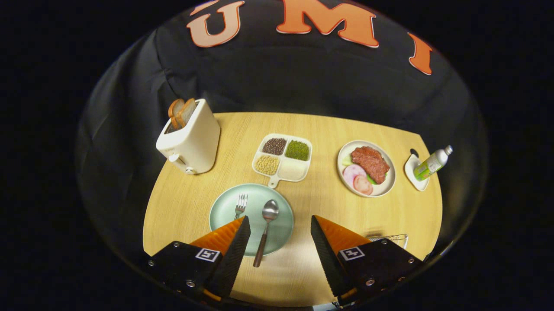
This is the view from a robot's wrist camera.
1. Estimate, in the real 3D scene, the distance from the spot at (356,220) to the plate seen at (225,205). Give it in millimeters.
Roughly 342 millimeters.
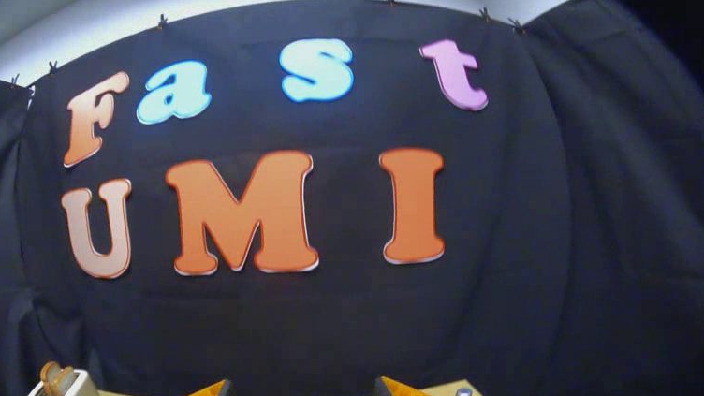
2. Estimate, in the real 3D scene, the distance from the spot at (259,143) to the spot at (119,363). Give it in millimeters.
Roughly 936 millimeters.
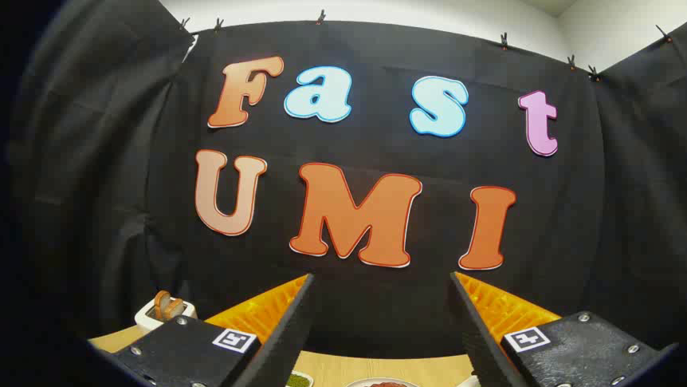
3. Estimate, in the real 3D scene, the distance from the spot at (440,76) to the spot at (544,138). Give it in millimeters.
Roughly 448 millimeters.
